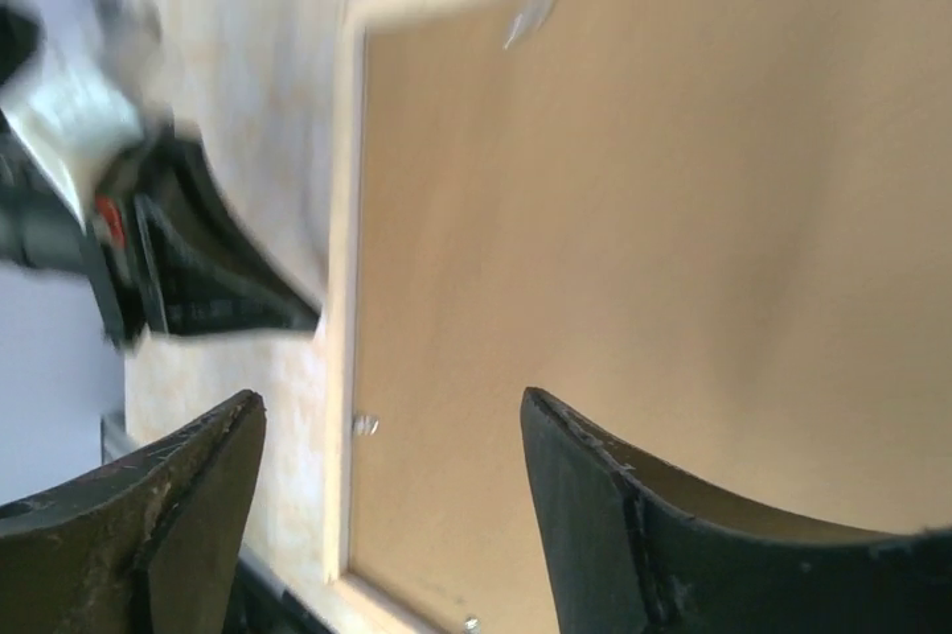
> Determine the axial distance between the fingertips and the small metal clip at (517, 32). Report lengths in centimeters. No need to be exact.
about 17 cm
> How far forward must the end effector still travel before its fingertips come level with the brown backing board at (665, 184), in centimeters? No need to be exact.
about 9 cm
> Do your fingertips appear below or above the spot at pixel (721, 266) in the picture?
below
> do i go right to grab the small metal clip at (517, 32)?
yes
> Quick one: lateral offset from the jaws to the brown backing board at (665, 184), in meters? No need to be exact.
0.10 m right
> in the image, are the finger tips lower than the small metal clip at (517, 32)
yes
